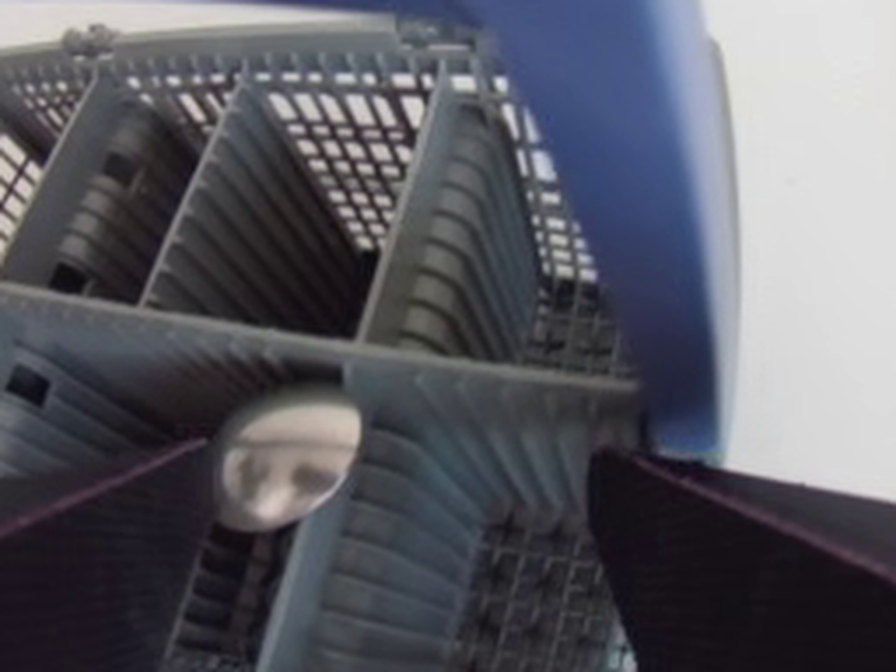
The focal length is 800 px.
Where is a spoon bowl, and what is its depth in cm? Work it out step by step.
Pixel: (278, 456)
Edge pixels: (266, 397), (306, 517)
Span in the image = sqrt((306 - 266)**2 + (517 - 397)**2) = 126 px
Real span ~ 2.4 cm
Distance from the camera = focal length * real span / span in the image = 800 * 2.4 / 126 = 15.2 cm
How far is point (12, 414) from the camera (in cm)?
18.6
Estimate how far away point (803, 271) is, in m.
0.235
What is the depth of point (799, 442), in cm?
21.0
